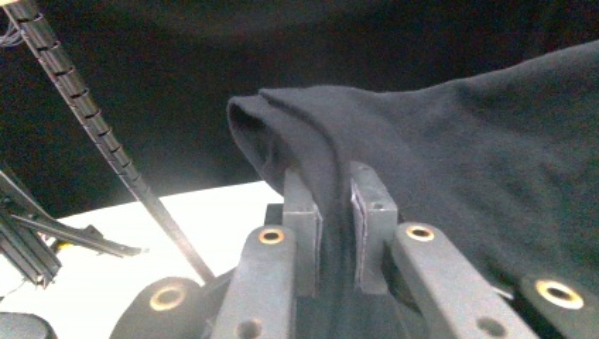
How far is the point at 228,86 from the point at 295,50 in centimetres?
26.0

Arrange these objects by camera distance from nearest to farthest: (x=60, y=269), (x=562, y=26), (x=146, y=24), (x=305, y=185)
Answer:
(x=305, y=185)
(x=146, y=24)
(x=562, y=26)
(x=60, y=269)

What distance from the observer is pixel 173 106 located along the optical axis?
1.063 metres

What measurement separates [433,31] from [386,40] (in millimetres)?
162

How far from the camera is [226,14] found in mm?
921

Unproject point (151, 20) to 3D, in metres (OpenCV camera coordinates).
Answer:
(-0.438, -0.442, 0.907)

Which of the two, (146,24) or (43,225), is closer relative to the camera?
(146,24)

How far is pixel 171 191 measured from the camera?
127.4 cm

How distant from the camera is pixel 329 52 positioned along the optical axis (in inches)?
40.22

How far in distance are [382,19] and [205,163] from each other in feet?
2.689

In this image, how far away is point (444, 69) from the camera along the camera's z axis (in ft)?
3.637

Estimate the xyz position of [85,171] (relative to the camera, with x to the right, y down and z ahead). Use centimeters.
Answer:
(-81.0, 1.0, 115.7)

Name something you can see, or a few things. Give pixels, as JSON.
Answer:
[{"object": "cloth", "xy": [458, 154]}]

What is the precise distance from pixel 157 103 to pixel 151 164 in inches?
10.20

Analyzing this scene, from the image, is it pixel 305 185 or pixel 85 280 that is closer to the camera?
pixel 305 185

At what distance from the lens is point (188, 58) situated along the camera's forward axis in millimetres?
979

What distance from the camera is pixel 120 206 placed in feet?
4.334

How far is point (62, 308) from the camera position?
1.054 metres
